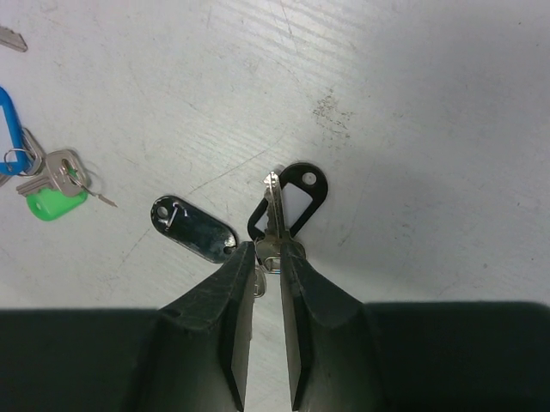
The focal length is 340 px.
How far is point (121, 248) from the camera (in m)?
0.20
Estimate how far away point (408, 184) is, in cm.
13.6
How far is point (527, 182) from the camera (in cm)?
12.3
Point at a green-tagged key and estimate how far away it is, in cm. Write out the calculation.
Pixel: (48, 203)
Edge pixels: (53, 190), (64, 213)
Span in pixels = √((64 − 53)² + (213 − 190)²) = 25 px
True span ≈ 1.5 cm
Depth = focal length × true span / span in pixels = 340 × 1.5 / 25 = 20.4 cm
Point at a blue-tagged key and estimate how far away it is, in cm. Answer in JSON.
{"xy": [14, 160], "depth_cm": 18.6}
